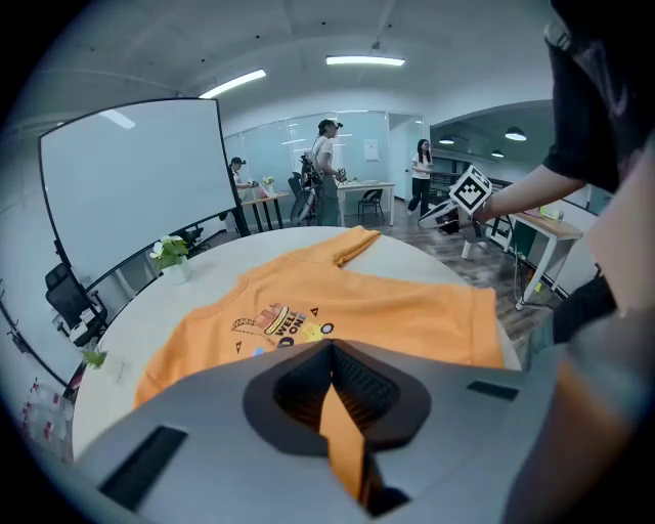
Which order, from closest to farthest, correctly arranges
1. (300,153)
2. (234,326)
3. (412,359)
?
(412,359) < (234,326) < (300,153)

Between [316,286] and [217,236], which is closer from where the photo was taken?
[316,286]

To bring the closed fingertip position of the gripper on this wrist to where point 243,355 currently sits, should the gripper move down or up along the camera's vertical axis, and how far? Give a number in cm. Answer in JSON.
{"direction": "down", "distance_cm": 7.0}

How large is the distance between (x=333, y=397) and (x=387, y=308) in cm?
13.0

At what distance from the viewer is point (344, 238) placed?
1.439ft

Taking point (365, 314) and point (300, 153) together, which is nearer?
point (365, 314)

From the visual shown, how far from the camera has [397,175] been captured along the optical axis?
154.98 inches

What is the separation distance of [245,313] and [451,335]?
0.309 meters

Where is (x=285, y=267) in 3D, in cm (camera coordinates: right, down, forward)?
(-9.5, 0.6, 33.5)

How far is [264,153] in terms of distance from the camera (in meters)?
2.901

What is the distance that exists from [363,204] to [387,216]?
0.582 m

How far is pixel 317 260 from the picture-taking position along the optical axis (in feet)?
1.098

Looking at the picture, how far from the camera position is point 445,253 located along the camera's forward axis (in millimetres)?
1696

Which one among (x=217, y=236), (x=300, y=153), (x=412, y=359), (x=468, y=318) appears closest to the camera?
(x=412, y=359)

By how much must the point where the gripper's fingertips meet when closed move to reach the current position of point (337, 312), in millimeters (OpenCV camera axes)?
(6, 17, 112)

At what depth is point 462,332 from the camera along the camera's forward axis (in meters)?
0.151

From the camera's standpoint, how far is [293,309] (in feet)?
0.773

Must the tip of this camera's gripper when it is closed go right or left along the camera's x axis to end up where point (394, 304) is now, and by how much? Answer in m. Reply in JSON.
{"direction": "right", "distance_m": 0.084}

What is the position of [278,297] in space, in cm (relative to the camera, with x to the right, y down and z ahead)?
(-8.2, 5.5, 25.0)

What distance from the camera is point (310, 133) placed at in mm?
2758

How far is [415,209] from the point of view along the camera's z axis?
311.2cm

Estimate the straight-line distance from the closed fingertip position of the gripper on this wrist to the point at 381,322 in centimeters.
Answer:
10.9

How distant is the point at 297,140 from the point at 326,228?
347.6 centimetres

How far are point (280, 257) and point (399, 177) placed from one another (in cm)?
492.7

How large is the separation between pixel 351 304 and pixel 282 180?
12.403 ft

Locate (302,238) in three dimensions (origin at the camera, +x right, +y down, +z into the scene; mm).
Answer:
(-92, -93, 544)
